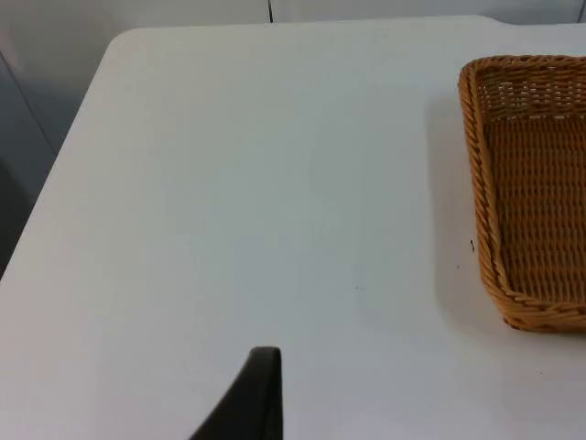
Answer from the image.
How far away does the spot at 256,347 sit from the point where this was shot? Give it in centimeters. around 42.9 cm
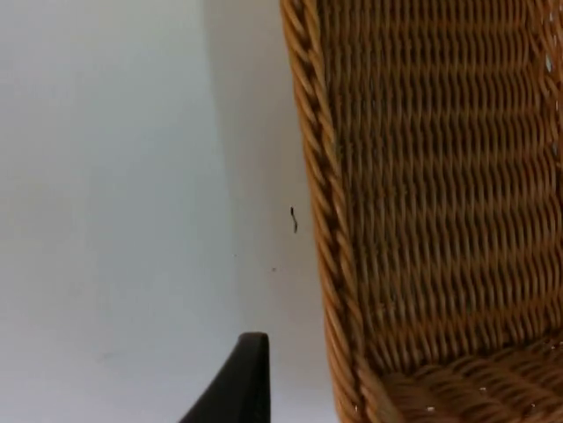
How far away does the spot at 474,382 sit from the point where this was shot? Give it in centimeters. around 24.8 cm
